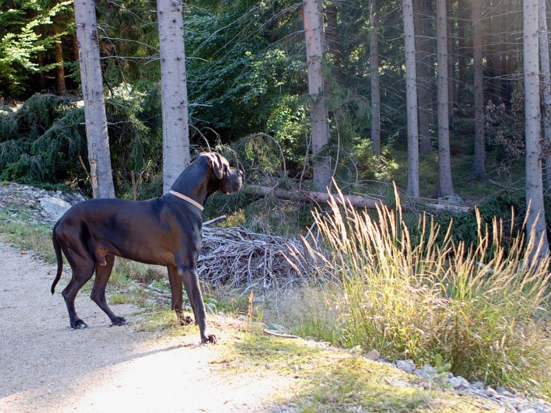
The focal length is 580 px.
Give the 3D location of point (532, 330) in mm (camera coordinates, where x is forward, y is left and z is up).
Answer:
(5331, -2354, -1132)

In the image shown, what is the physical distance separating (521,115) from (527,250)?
44.2 ft

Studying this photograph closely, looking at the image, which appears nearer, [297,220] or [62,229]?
[62,229]

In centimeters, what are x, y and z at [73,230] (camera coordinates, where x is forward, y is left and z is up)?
(546, 192, -23)

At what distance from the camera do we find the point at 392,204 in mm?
12193

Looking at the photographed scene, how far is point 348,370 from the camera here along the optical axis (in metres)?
4.57

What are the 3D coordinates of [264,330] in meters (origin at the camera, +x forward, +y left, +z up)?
(5.71, 0.11, -1.23)

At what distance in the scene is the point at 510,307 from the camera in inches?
217

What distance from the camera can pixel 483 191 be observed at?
23.2 metres

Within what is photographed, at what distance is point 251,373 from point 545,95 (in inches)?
497

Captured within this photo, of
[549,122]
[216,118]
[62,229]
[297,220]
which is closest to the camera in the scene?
[62,229]

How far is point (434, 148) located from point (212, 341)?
25.7 meters

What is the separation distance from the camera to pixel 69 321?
609cm

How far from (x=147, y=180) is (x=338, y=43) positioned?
12565 mm

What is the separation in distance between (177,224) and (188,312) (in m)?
1.58

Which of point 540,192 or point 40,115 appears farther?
point 40,115

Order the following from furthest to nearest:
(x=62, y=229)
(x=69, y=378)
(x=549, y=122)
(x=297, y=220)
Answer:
(x=549, y=122) → (x=297, y=220) → (x=62, y=229) → (x=69, y=378)

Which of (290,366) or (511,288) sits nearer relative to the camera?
(290,366)

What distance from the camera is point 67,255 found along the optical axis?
5.52 meters

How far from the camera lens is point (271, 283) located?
31.3 ft

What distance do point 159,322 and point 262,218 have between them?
591 centimetres

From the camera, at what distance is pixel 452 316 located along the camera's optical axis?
17.0 ft

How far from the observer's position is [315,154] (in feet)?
46.8
